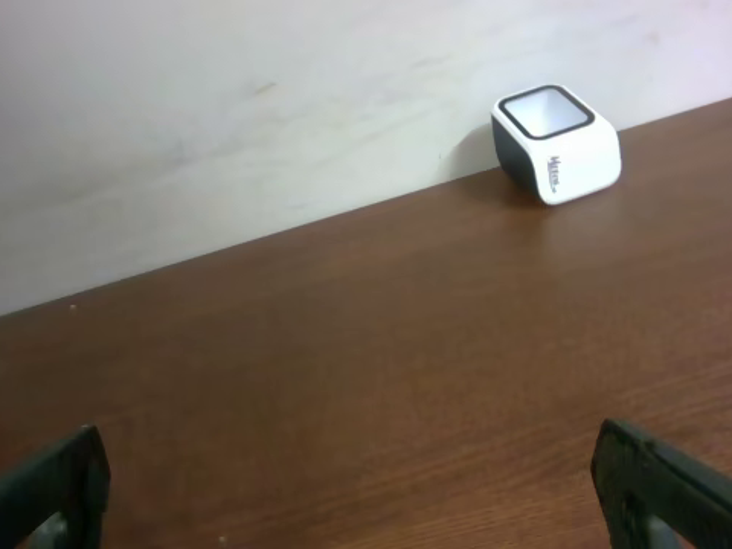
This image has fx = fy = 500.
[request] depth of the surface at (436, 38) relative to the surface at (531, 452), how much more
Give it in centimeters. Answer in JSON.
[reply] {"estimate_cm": 27.3}
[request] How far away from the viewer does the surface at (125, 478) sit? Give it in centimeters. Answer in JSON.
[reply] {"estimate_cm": 34.2}
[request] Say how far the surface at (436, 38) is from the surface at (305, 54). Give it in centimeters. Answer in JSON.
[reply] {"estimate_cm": 14.7}
